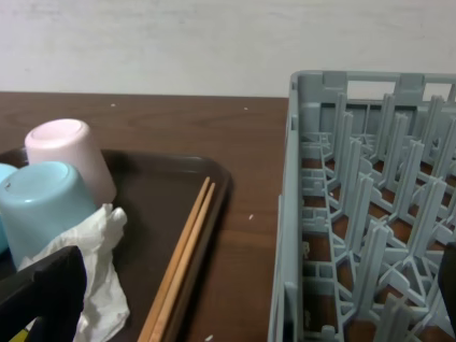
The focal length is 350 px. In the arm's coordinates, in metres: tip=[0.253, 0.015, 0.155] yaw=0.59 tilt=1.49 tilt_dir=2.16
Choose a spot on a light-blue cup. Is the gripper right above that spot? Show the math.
Light-blue cup: pixel (44, 198)
Where the gripper would land: below the picture
Error right in the picture ~ -0.157 m
Error up in the picture ~ 0.129 m
Picture right, in the arm's axes = (cos(yaw), sin(yaw)) = (cos(0.59), sin(0.59)) = (0.831, 0.556)
Picture up, in the arm's axes = (-sin(yaw), cos(yaw)) = (-0.556, 0.831)
Move = error right * picture right + error up * picture up = -0.157 * (0.831, 0.556) + 0.129 * (-0.556, 0.831) = (-0.202, 0.020) m
Goal = tip + move = (0.253, 0.015) + (-0.202, 0.020) = (0.051, 0.035) m
Length of the move = sqrt((-0.202)**2 + 0.020**2) = 0.203 m
Lined up (within 0.02 m)? 0.203 >= 0.02, so no
